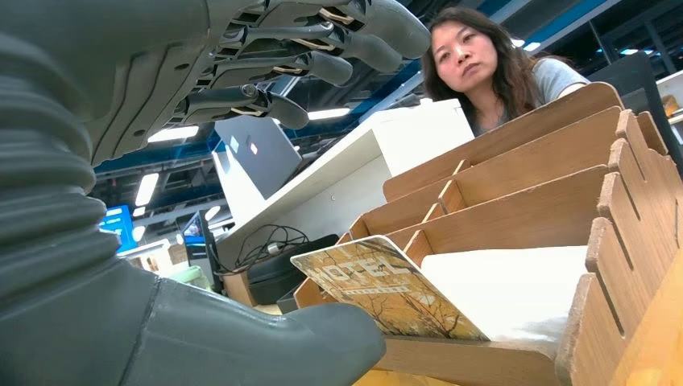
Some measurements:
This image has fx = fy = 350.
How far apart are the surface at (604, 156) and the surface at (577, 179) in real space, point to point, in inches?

1.6 inches

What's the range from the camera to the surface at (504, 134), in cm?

20.6 centimetres

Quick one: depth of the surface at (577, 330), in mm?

81 millimetres

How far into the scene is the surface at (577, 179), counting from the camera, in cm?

13.2 centimetres

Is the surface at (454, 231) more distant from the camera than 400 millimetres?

no

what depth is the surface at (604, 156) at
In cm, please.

15.8 centimetres

